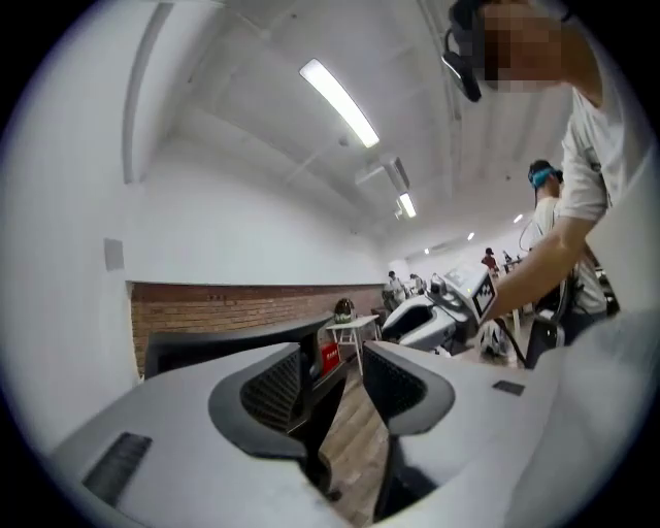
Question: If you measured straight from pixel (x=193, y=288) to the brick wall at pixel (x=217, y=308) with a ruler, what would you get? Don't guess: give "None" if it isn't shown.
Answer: Approx. 1.0 feet

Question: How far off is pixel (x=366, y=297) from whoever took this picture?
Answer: Approx. 13.2 feet

